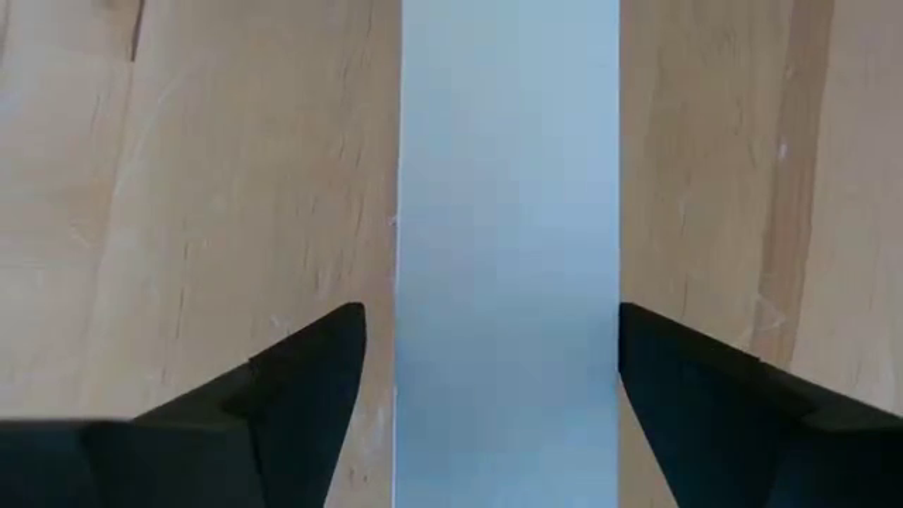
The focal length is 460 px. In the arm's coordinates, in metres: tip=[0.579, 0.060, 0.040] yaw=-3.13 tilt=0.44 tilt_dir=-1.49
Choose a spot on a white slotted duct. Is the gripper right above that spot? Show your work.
White slotted duct: at (510, 254)
Spot straight below the gripper: (491, 333)
Gap right in the picture ~ 0.003 m
Gap up in the picture ~ 0.018 m
Picture right, in the arm's axes = (cos(yaw), sin(yaw)) = (cos(-3.13), sin(-3.13)) = (-1.000, -0.012)
Picture up, in the arm's axes = (-sin(yaw), cos(yaw)) = (0.012, -1.000)
Move = gap right * picture right + gap up * picture up = 0.003 * (-1.000, -0.012) + 0.018 * (0.012, -1.000) = (-0.003, -0.018) m
Goal = tip + move = (0.579, 0.060) + (-0.003, -0.018) = (0.576, 0.042) m
Length of the move = sqrt((-0.003)**2 + (-0.018)**2) = 0.018 m
Lined up (within 0.02 m)? 0.018 < 0.02, so yes
